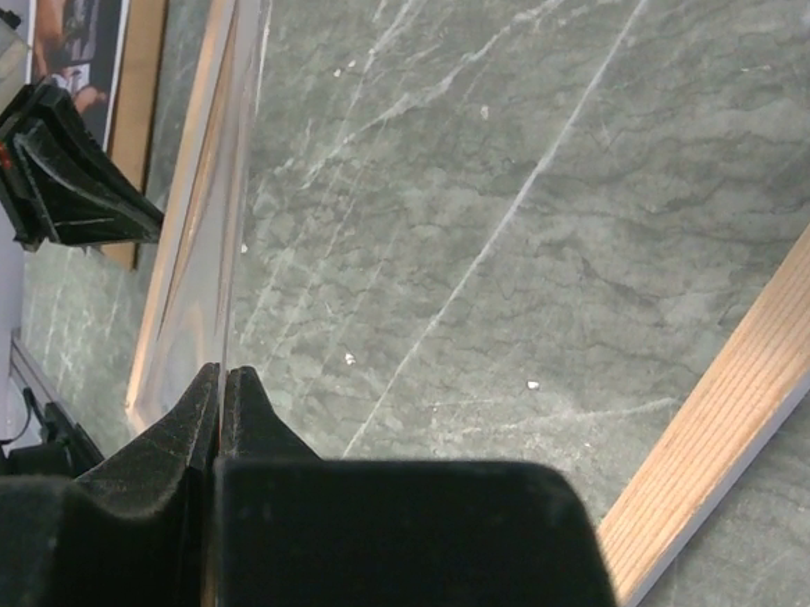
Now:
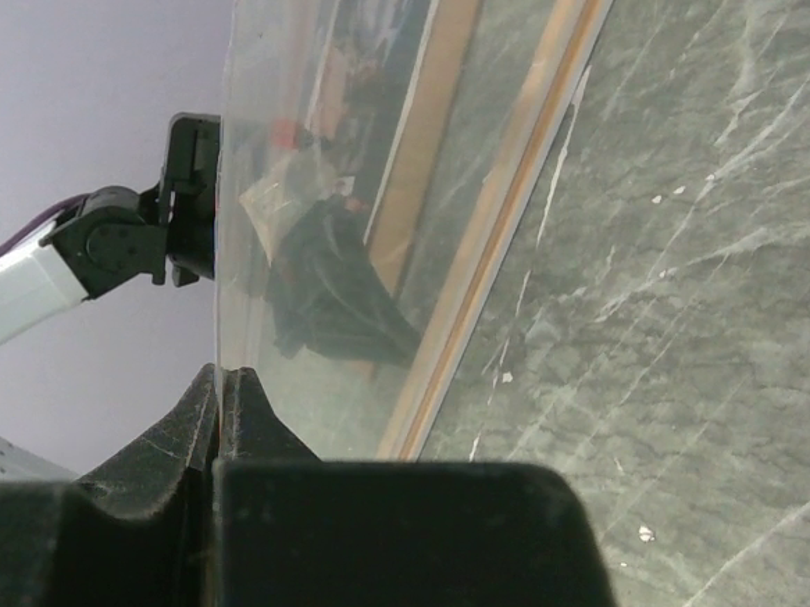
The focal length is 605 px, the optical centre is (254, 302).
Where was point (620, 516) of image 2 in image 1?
[332, 349]
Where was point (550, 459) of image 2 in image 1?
[282, 313]
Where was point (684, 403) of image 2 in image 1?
[366, 248]
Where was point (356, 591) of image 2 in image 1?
on the gripper
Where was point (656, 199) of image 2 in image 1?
[336, 73]
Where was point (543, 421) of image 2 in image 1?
[273, 282]
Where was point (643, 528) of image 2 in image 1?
[348, 355]
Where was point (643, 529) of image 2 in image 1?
[348, 356]
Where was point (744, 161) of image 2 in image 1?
[392, 36]
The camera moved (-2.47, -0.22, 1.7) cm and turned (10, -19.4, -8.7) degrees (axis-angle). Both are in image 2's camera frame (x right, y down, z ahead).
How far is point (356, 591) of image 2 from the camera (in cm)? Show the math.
In image 1: it moves with the camera, so can't triangulate
Depth by eye ~ 3.0 cm
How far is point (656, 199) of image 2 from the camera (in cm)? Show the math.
In image 1: (336, 73)
Lens distortion: small
With the camera's turn undone = (336, 73) rotated by (-10, 19.4, 8.7) degrees = (583, 200)
Parallax in x = 583 - 656 = -73 px
Pixels from centre = 583 - 254 = 329 px
Depth = (focal length * move right - pixels from centre * move ahead) / parallax = (605 * (-2.47) - 329 * 1.7) / (-73) = (-1494.35 - 559.3) / (-73) = -2053.65 / (-73) = 28.1 cm
